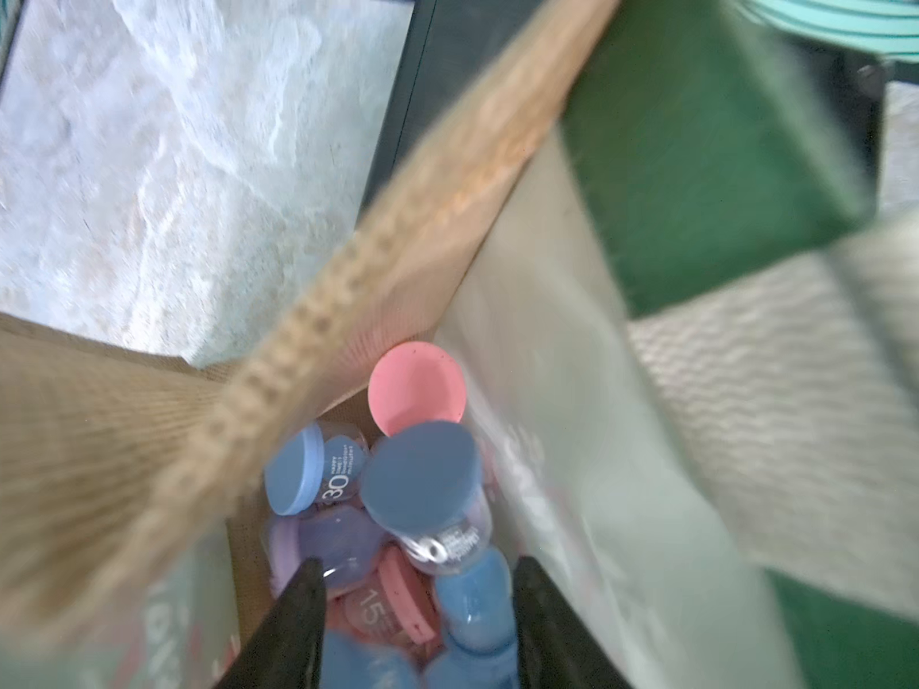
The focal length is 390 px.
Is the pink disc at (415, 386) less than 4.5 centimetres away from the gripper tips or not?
No.
